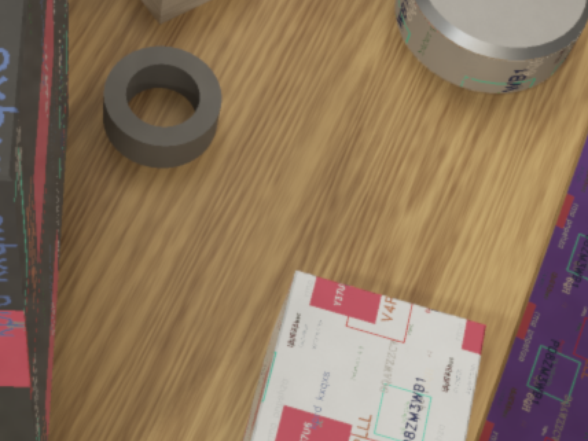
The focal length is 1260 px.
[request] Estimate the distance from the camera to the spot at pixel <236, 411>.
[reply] Approx. 50 cm.
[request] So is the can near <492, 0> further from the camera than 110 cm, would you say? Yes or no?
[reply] No.
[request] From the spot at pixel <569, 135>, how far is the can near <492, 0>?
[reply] Approx. 7 cm.
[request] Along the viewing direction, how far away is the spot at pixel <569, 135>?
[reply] Approx. 59 cm.
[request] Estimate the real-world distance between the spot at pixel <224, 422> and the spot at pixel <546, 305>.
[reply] Approx. 115 cm.
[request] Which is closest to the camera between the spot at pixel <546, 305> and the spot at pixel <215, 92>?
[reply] The spot at pixel <215, 92>.
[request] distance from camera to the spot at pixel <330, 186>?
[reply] Approx. 56 cm.
